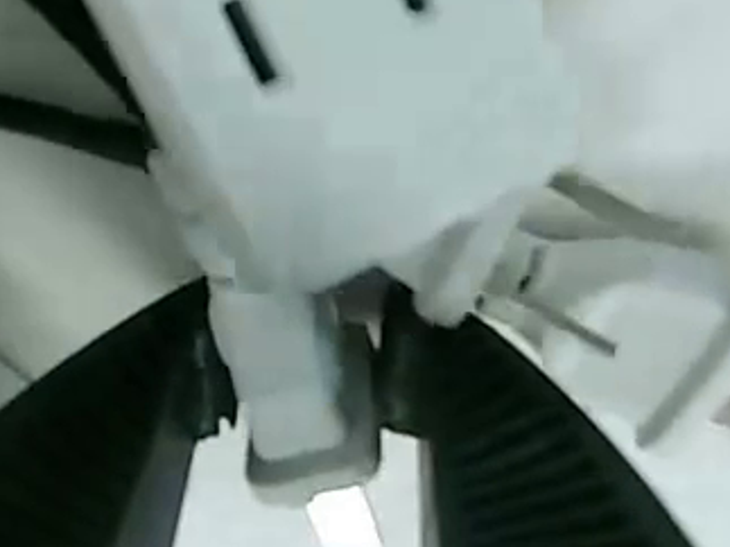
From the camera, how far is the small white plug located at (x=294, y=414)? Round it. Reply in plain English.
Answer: The distance between the camera and the small white plug located at (x=294, y=414) comes out to 0.12 m.
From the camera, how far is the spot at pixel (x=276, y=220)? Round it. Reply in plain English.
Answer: The distance between the camera and the spot at pixel (x=276, y=220) comes out to 0.11 m.
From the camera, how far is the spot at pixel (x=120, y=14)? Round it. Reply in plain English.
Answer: The distance between the camera and the spot at pixel (x=120, y=14) comes out to 0.09 m.
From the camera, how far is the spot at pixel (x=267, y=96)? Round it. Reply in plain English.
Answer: The distance between the camera and the spot at pixel (x=267, y=96) comes out to 0.10 m.
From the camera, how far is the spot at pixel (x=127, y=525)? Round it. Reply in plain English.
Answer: The distance between the camera and the spot at pixel (x=127, y=525) comes out to 0.09 m.
